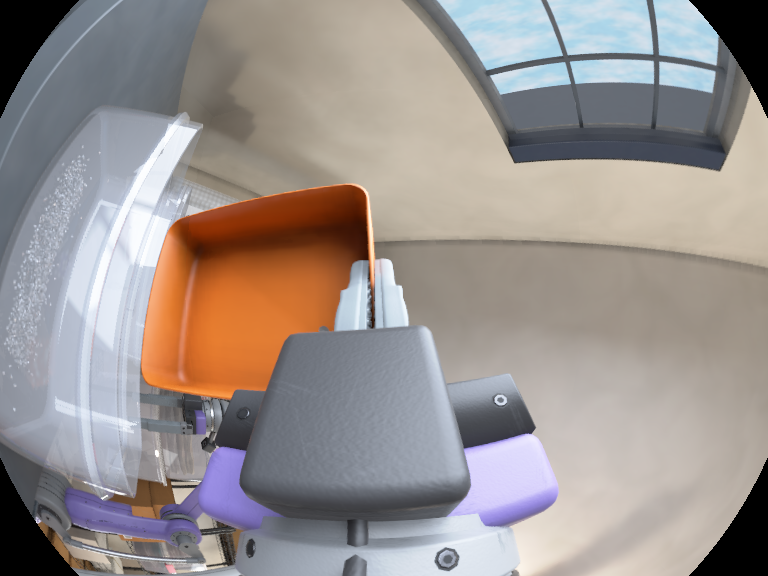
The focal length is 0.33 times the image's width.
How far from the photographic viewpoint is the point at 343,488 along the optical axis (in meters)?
0.02

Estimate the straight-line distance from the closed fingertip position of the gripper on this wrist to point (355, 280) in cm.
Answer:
3.1

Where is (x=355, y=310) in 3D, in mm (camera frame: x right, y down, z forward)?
(-13, 10, 112)

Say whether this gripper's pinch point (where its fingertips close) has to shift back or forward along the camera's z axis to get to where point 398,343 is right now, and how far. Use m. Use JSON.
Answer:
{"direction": "back", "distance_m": 0.122}

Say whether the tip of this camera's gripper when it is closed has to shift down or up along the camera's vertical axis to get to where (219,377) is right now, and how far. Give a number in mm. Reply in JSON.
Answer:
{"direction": "down", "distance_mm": 82}

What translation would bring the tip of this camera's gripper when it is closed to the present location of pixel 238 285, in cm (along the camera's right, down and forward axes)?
(-11.6, 0.9, 2.2)

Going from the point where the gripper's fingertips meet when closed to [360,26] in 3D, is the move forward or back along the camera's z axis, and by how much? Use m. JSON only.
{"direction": "forward", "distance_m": 0.152}

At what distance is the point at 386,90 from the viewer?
514mm

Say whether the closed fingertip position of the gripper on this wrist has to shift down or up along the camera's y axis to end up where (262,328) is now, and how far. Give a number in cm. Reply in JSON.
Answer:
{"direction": "down", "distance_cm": 4.2}

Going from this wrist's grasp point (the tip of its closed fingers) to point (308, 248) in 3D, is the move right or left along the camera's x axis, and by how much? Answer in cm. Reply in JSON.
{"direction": "left", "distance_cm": 5.5}

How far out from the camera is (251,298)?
0.19 metres

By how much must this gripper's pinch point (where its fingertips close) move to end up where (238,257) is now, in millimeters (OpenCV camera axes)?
(-123, -16, 32)

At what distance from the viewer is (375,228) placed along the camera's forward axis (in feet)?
5.56

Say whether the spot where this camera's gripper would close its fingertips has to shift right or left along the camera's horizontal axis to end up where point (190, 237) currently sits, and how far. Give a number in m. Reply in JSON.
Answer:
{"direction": "left", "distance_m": 0.174}

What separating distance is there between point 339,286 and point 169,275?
154mm

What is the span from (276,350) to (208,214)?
12.5 centimetres

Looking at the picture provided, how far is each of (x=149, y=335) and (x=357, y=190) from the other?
196 mm

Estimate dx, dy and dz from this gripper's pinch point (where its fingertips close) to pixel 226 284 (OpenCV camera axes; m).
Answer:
(-0.130, 0.008, 0.023)

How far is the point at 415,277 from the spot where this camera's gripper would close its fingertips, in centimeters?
153.2

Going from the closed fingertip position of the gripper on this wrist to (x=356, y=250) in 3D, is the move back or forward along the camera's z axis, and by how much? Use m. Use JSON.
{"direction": "forward", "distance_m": 0.030}
